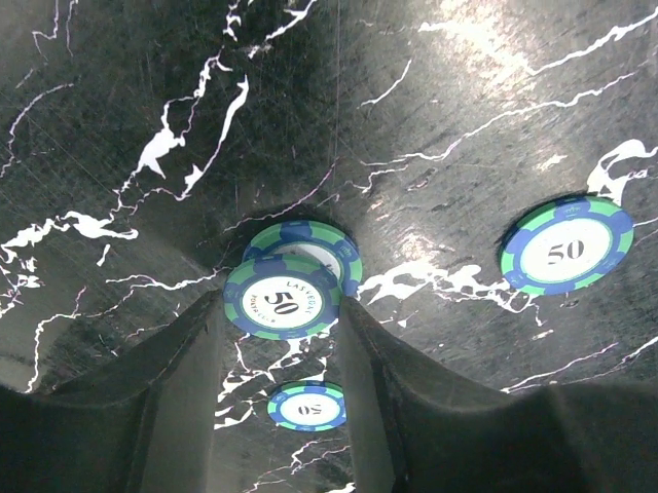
1. Any idea how far the spot at (428, 346) is from the spot at (460, 105)?
[a] 200 mm [b] 142 mm [c] 72 mm [d] 101 mm
[d]
2. Guess how far the spot at (428, 346) is from the lens.
[a] 184 mm [b] 273 mm
[a]
3. Give me the depth of the spot at (31, 258).
[a] 268 mm [b] 144 mm
[b]
